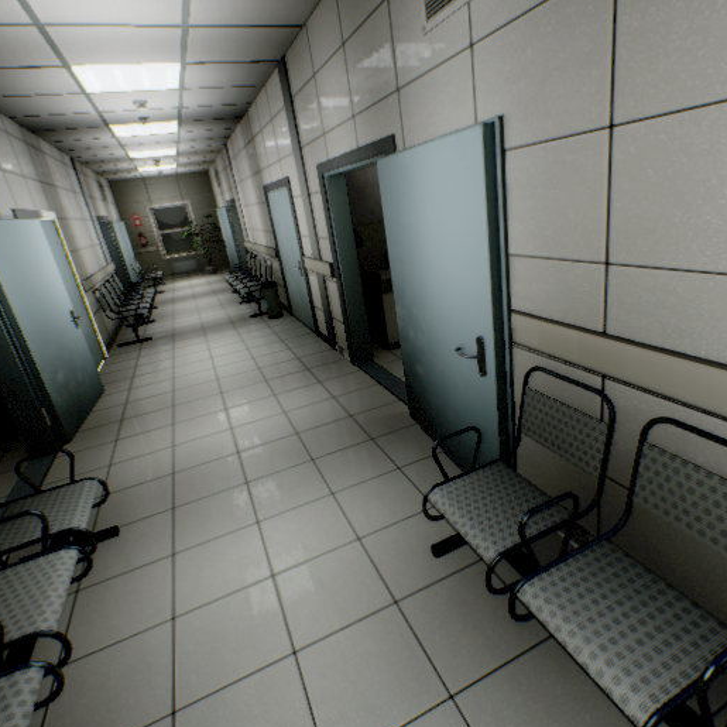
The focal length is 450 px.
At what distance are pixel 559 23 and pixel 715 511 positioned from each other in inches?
71.9

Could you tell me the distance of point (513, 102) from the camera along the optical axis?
196 centimetres

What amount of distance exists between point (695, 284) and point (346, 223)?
3756mm

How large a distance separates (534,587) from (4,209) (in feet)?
19.1

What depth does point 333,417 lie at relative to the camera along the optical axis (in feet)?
13.6

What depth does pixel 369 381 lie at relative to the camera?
4.78 meters

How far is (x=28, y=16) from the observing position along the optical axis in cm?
330

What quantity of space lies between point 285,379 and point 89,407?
2.11 meters

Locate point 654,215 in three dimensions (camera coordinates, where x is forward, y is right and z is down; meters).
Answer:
(1.49, 1.00, -0.51)

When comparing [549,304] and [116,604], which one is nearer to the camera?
[549,304]

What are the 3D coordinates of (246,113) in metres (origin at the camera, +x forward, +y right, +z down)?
(7.35, -1.85, -4.00)

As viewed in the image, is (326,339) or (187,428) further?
(326,339)

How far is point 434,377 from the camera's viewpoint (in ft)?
10.1

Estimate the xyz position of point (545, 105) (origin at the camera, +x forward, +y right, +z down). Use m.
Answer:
(1.80, 0.75, -1.06)

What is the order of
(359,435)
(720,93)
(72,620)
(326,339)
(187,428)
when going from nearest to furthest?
(720,93), (72,620), (359,435), (187,428), (326,339)

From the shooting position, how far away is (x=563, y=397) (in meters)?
2.15

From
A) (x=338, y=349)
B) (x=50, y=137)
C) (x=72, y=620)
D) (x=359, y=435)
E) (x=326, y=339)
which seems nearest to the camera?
(x=72, y=620)

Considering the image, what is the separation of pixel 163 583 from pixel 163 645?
424 mm

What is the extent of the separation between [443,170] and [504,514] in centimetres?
168

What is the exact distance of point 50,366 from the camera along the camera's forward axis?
4.42 m

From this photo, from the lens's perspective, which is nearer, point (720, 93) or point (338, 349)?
point (720, 93)

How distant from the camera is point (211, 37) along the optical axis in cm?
402

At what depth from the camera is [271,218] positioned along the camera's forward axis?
24.8 ft
